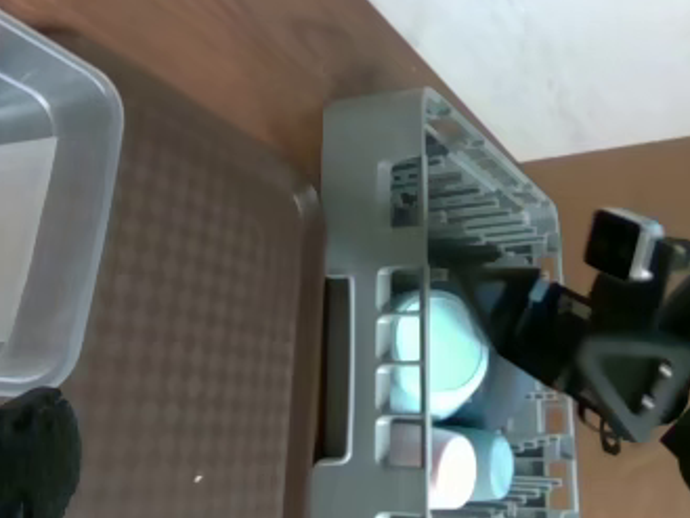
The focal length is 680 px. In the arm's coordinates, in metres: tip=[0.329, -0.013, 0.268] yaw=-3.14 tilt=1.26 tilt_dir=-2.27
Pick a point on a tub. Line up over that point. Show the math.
Tub: pixel (34, 225)
Spot straight below the gripper: left of the image
Gap right in the image ≈ 0.089 m
Gap up in the image ≈ 0.082 m
Image right, in the arm's axes = (cos(yaw), sin(yaw)) = (cos(-3.14), sin(-3.14)) = (-1.000, -0.002)
Image up, in the arm's axes = (-sin(yaw), cos(yaw)) = (0.002, -1.000)
Move = gap right * image right + gap up * image up = 0.089 * (-1.000, -0.002) + 0.082 * (0.002, -1.000) = (-0.089, -0.082) m
Target = tip + move = (0.329, -0.013) + (-0.089, -0.082) = (0.240, -0.095) m
Distance to move = sqrt((-0.089)^2 + (-0.082)^2) = 0.121 m
Already lined up (within 0.02 m)? 0.121 >= 0.02, so no
